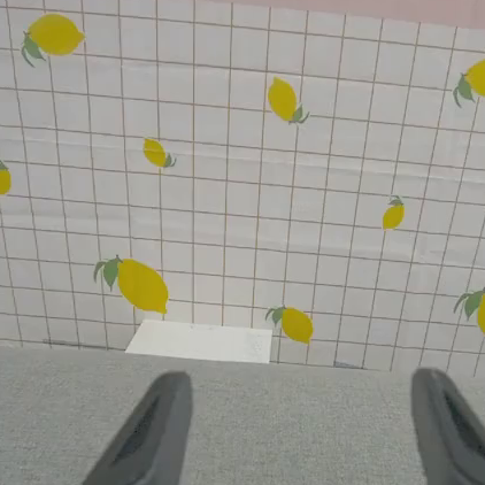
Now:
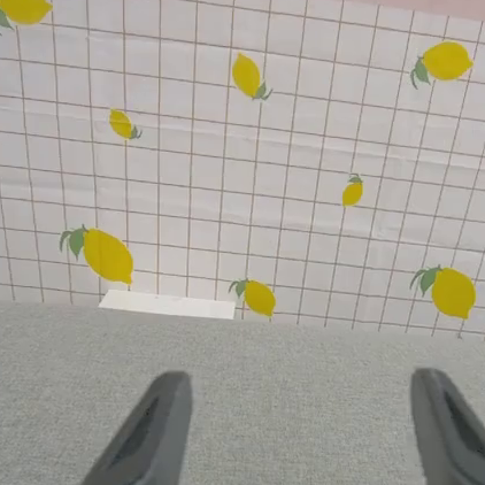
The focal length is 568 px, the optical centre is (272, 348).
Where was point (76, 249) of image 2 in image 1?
[110, 280]
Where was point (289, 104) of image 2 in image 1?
[326, 127]
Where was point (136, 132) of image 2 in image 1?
[170, 160]
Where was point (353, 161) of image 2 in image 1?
[394, 183]
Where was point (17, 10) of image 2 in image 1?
[50, 41]
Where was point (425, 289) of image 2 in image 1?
[470, 313]
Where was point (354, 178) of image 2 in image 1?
[395, 201]
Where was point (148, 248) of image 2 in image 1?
[183, 277]
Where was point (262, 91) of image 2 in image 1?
[299, 115]
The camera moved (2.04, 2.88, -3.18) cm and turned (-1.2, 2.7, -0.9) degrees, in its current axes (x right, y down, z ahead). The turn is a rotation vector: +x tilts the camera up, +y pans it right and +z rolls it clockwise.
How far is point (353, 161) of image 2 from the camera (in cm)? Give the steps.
In image 1: (394, 183)
Lens distortion: small
Without the rotation = (394, 183) rotated by (1.2, -2.7, 0.9) degrees = (370, 173)
Disparity in x = 370 − 353 = 17 px
Pixels from centre = 370 − 272 = 98 px
Depth = (focal length × move right − pixels from centre × move ahead) / disparity = (568 × 2.04 − 98 × (-3.18)) / 17 = (1158.72 − (-311.64)) / 17 = 1470.36 / 17 = 86.5 cm
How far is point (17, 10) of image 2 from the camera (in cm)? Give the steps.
In image 1: (50, 41)
Lens distortion: small
Without the rotation = (50, 41) rotated by (1.2, -2.7, 0.9) degrees = (21, 15)
Disparity in y = 15 − 10 = 5 px, too small to triangulate
Estimated depth ≈ 77.2 cm
